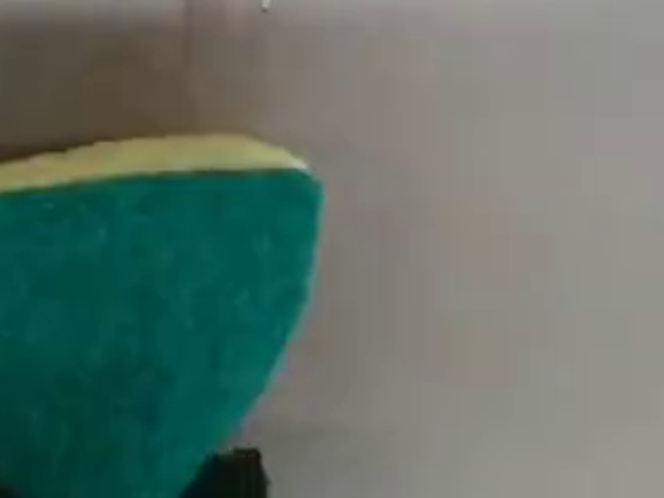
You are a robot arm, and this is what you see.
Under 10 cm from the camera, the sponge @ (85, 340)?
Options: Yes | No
No
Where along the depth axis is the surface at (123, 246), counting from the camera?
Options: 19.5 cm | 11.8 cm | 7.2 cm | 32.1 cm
11.8 cm
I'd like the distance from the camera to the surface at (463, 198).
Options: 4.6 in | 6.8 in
6.8 in
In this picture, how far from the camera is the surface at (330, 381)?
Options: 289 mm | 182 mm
182 mm
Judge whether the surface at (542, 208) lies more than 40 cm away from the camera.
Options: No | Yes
No
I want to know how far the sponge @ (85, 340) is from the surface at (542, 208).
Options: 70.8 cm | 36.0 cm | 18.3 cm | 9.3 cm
9.3 cm
